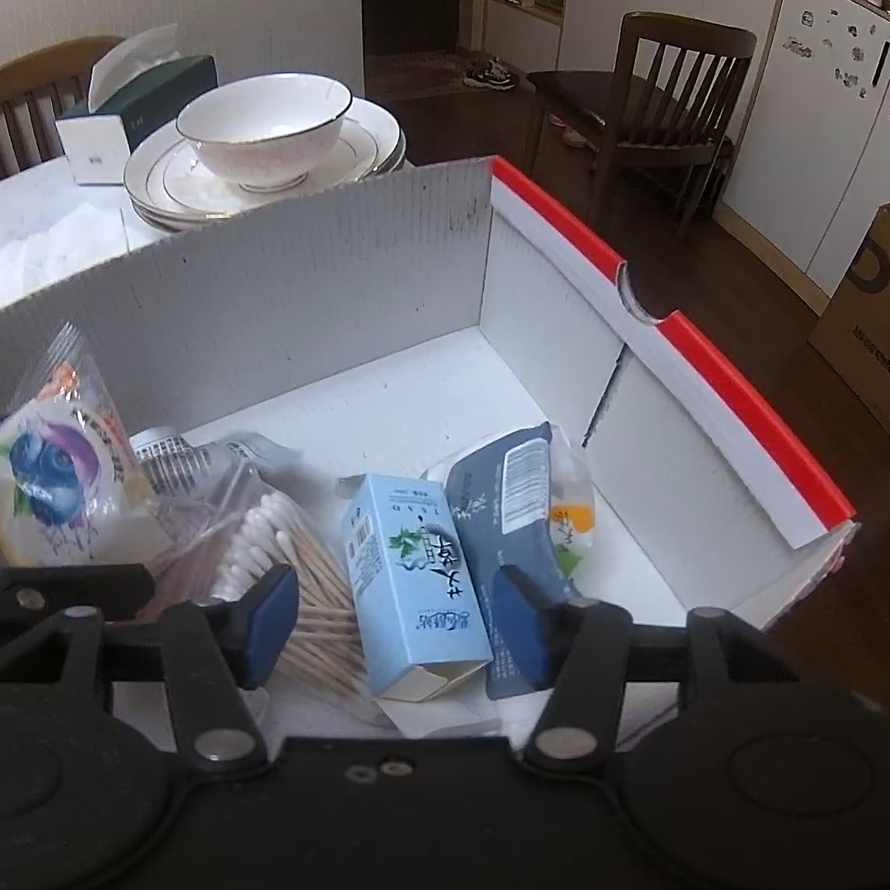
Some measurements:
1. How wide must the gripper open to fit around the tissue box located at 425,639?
3.8 cm
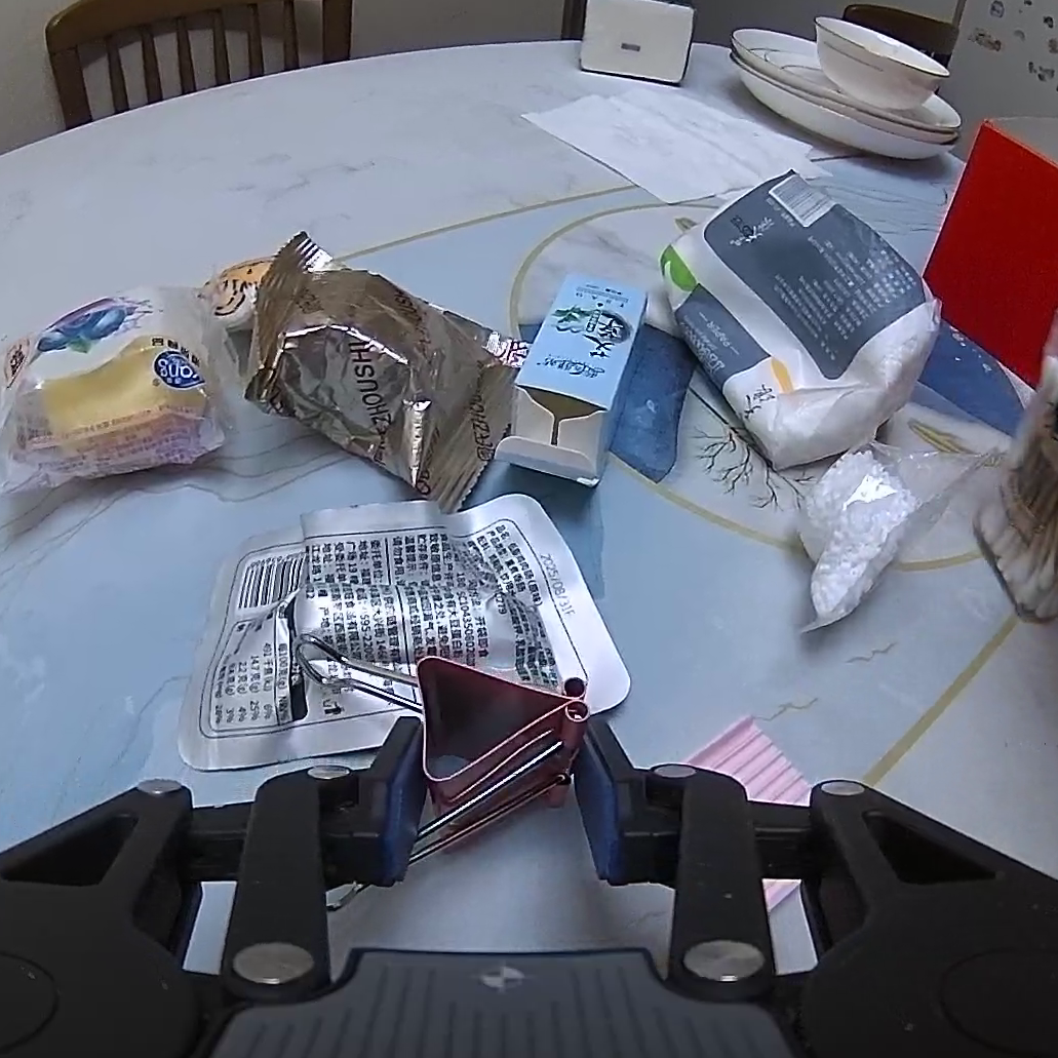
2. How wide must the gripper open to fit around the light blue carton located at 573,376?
3.1 cm
